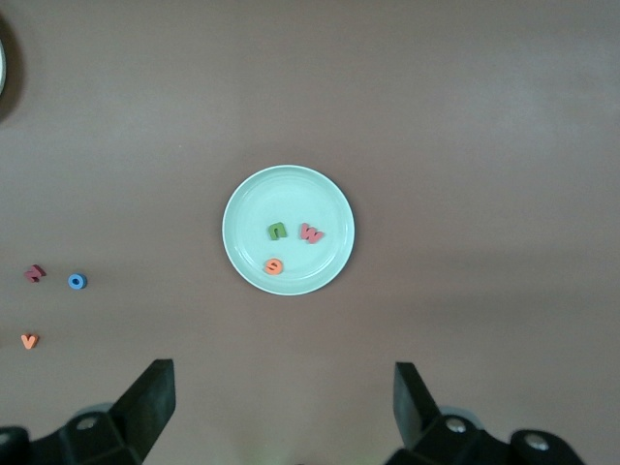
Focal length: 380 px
forward fingertip travel left to the green plate at (x=251, y=208):
16.7 in
up-down alignment to the green plate at (x=251, y=208), tool frame:
2.0 in up
L/R of the green plate at (x=251, y=208) w.r.t. gripper:
left
